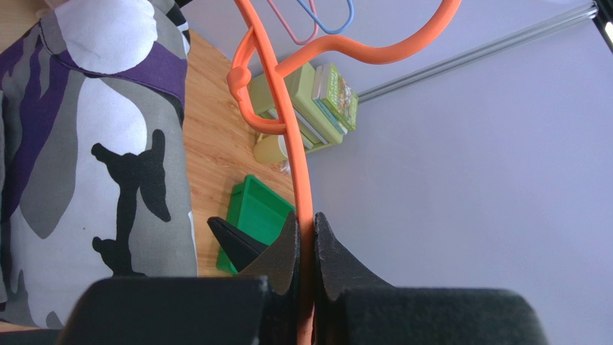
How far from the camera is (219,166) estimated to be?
78.8 centimetres

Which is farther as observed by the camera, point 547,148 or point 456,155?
point 456,155

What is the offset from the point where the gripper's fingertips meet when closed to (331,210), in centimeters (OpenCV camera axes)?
(7.1, 10.1, 93.4)

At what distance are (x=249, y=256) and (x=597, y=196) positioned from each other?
0.867 meters

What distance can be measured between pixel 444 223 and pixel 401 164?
0.747 feet

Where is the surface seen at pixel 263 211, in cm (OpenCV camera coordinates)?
(-13.5, 10.3, 88.9)

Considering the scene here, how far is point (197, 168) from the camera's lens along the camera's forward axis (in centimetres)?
72.3

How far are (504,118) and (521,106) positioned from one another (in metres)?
0.051

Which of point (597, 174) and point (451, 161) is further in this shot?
point (451, 161)

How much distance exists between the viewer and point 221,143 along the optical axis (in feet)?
2.673

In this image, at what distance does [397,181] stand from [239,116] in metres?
0.528

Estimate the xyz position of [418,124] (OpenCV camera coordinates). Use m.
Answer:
(0.350, -0.165, 1.011)

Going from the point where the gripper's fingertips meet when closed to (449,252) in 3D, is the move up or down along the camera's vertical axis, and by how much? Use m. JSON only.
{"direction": "down", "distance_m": 0.194}

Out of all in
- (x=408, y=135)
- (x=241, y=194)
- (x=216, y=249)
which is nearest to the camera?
(x=216, y=249)

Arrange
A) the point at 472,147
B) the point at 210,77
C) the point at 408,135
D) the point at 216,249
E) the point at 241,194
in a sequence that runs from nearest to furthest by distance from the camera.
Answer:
the point at 216,249 → the point at 241,194 → the point at 210,77 → the point at 472,147 → the point at 408,135

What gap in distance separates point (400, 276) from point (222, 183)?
56.6 centimetres

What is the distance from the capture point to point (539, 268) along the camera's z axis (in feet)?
2.422

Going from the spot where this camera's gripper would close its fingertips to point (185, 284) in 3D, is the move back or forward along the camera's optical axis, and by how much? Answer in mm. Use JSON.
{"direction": "back", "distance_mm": 115}

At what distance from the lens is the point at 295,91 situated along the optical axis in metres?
0.860

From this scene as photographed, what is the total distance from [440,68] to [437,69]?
1.0cm

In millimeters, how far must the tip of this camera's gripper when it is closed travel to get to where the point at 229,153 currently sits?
721

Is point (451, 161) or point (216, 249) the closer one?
point (216, 249)

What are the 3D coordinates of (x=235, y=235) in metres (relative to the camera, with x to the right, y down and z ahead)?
(-0.059, 0.047, 0.244)

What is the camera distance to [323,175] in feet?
3.747

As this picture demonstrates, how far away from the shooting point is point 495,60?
0.937 m

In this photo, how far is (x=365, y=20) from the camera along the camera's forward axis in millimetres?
846

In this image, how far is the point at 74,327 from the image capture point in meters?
0.032
